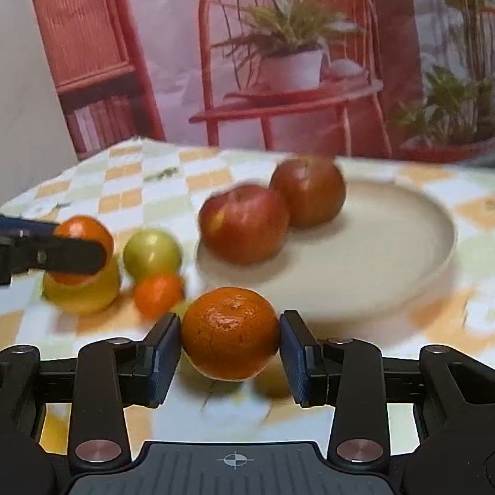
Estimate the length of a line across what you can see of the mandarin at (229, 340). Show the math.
True span ≈ 3.0 cm
Endpoints: (229, 287), (229, 381)
Apparent span = 381 - 287 = 94 px
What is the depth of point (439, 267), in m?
0.26
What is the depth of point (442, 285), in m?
0.27
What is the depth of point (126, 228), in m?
0.45
